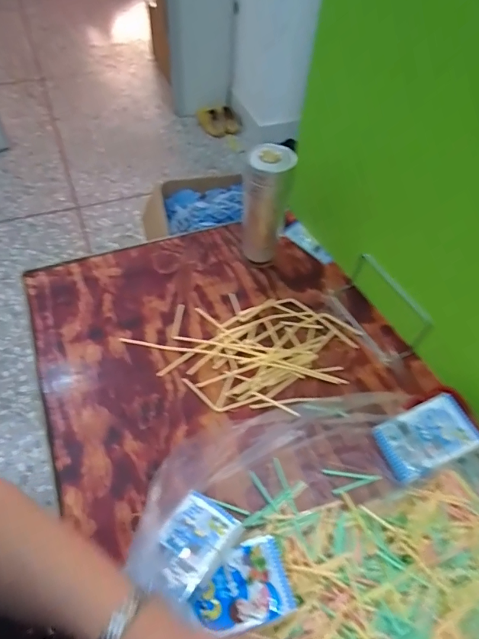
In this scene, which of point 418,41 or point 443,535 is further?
point 418,41

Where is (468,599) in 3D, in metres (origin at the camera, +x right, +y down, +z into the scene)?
(0.229, 0.280, 0.405)

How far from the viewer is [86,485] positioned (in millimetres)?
475

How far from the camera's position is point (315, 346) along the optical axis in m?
0.594

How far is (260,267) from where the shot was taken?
0.692m

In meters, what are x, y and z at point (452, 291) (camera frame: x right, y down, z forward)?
(0.496, -0.064, 0.975)

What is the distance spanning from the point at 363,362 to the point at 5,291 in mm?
1286

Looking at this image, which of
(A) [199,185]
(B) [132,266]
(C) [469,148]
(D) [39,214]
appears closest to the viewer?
(B) [132,266]

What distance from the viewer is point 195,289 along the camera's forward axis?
657mm

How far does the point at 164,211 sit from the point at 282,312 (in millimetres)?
682

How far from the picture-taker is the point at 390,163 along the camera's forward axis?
2.778 feet

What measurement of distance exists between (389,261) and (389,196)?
155mm

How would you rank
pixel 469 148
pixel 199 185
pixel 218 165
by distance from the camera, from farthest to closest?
pixel 218 165
pixel 199 185
pixel 469 148

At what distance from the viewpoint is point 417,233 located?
940 mm

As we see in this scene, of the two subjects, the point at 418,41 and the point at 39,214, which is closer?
the point at 418,41

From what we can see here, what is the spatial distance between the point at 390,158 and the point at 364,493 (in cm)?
65.5

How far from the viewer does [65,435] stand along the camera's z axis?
19.95 inches

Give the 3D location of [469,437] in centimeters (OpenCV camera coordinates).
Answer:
(27.5, 14.2, 49.2)

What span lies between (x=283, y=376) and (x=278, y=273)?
0.197 metres

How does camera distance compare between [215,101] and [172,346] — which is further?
[215,101]

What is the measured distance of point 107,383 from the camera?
0.561 m

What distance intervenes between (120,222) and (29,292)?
1.036 meters

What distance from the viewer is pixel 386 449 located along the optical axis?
0.498 m
